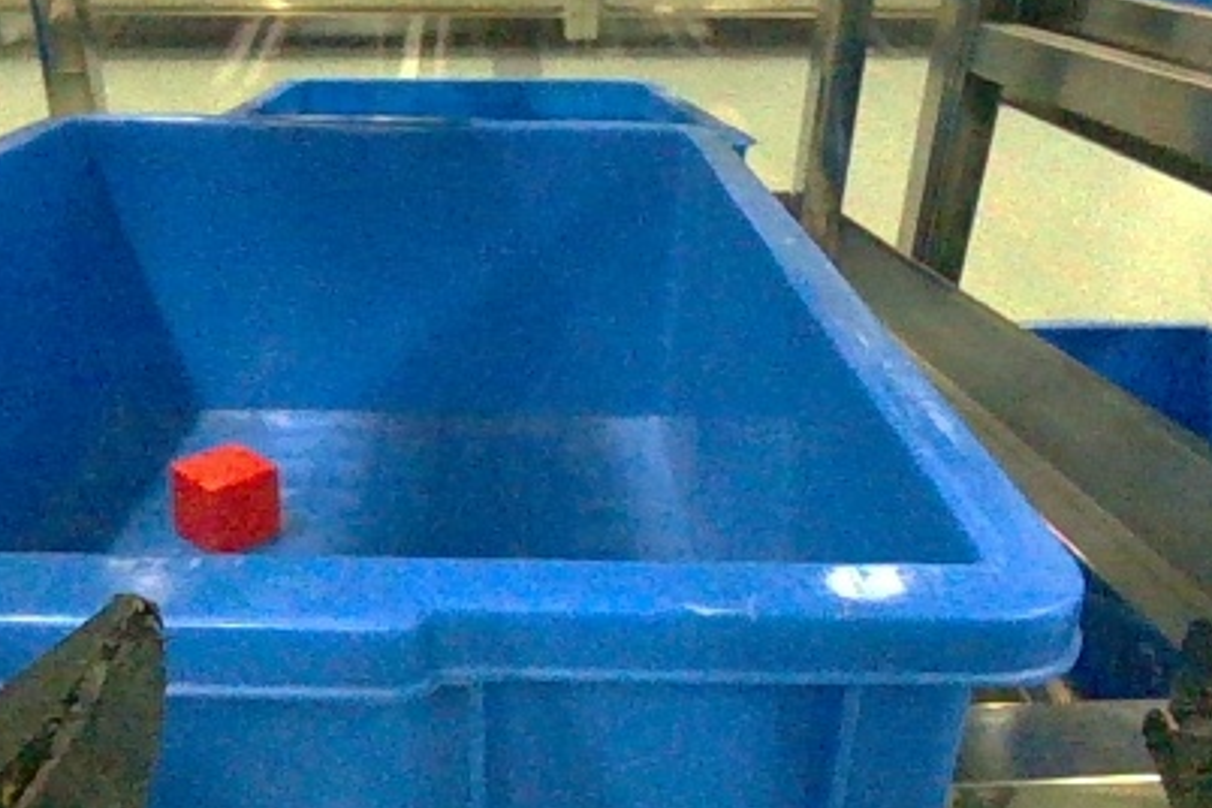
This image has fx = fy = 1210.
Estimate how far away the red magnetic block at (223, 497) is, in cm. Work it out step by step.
True span ≈ 4.8 cm
Edges: (173, 497), (278, 497)
Span in the image = 278 − 173 = 105 px
Depth = focal length × true span / span in the image = 1210 × 4.8 / 105 = 55.3 cm
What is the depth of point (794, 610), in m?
0.202
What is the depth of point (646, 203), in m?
0.656
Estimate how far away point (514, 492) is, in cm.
61.2
